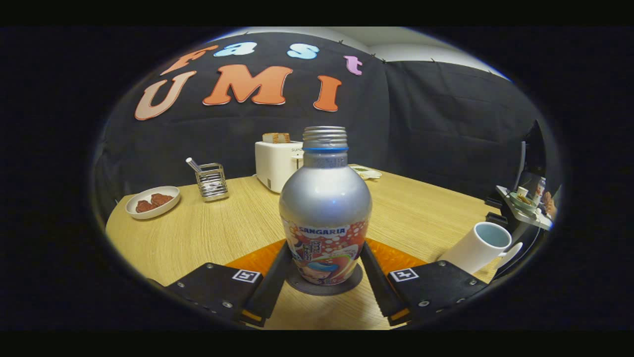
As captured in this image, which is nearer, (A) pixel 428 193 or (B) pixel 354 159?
(A) pixel 428 193

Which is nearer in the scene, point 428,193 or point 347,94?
point 428,193

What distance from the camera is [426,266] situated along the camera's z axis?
7.0 cm

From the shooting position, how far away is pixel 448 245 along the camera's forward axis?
0.20 metres

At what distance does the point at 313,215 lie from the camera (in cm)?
8.9

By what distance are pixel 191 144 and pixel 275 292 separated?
1.894 feet

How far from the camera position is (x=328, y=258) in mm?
103

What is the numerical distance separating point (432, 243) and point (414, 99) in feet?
2.55

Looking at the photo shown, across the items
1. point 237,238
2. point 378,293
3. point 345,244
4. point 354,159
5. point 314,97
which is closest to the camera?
point 378,293

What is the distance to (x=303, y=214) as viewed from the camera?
9.1 centimetres

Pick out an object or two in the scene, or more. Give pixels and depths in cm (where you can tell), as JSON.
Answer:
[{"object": "wire holder", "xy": [211, 181]}, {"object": "bottle", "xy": [325, 217], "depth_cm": 8.8}, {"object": "round dark coaster", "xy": [325, 289], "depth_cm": 13.1}, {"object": "toaster", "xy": [276, 163], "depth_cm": 37.6}, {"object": "white cup", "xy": [479, 246]}]

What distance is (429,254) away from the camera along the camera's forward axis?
18.8 centimetres

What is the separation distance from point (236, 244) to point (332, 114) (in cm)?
63.7

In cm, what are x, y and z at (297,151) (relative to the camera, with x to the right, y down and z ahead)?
(-5.6, -9.2, 38.5)

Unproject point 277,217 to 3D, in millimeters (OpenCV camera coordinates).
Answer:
(-84, 73, 302)

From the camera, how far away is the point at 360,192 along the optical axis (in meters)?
0.10

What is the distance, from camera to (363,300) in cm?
12.3

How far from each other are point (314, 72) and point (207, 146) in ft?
1.71
